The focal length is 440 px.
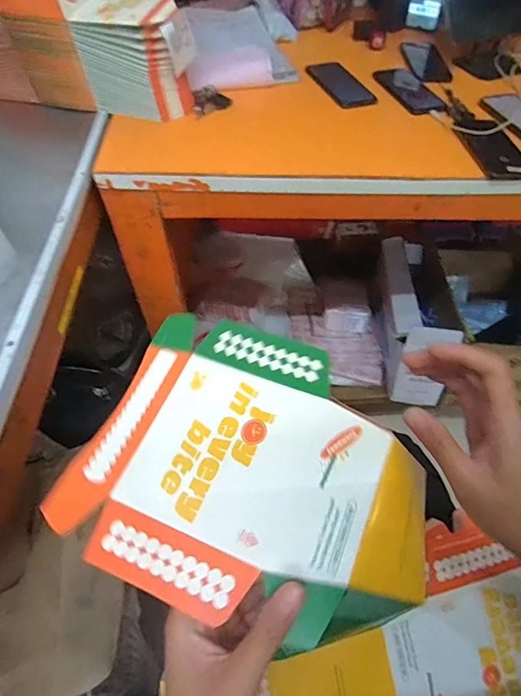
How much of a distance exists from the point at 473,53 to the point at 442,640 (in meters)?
1.004

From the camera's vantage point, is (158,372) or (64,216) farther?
(64,216)

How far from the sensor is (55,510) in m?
0.289

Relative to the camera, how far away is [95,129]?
675 mm

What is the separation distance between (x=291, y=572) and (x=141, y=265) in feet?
1.994

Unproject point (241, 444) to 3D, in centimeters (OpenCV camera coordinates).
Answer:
(-1.2, 6.2, 29.1)

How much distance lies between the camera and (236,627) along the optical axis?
0.897ft

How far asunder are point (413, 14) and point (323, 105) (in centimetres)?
43.9

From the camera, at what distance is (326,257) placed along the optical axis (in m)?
1.645

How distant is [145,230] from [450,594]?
2.018 ft

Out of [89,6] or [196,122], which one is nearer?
[89,6]

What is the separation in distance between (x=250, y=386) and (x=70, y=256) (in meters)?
0.381

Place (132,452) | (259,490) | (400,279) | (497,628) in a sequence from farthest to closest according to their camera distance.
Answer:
(400,279)
(497,628)
(132,452)
(259,490)

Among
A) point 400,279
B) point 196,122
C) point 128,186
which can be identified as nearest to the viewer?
point 128,186

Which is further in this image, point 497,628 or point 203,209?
point 203,209

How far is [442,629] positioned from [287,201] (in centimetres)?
56.2

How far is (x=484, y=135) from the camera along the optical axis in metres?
0.685

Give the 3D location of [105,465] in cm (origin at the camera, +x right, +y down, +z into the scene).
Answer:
(-10.0, 7.6, 29.9)

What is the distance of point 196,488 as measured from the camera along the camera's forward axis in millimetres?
284

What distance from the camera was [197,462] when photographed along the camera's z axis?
0.291 meters

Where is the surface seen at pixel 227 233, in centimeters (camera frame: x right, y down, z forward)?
(-11.1, -39.6, 148.2)

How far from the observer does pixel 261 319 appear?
4.129ft

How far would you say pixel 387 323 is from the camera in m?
1.140
